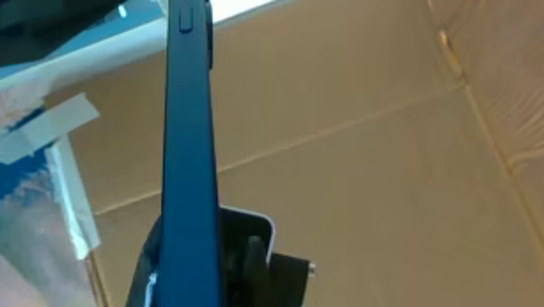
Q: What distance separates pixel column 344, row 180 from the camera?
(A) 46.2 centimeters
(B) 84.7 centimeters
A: B
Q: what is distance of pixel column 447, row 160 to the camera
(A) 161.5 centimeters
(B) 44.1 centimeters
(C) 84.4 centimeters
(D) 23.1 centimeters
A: C
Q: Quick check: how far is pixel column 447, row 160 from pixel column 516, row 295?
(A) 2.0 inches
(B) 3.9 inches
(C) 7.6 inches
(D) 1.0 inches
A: C
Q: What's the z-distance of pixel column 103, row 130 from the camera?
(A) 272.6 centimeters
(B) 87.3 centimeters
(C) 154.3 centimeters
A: B
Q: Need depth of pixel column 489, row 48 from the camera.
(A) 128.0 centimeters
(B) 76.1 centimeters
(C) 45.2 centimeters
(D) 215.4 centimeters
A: B
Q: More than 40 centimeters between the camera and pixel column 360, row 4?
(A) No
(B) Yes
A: B
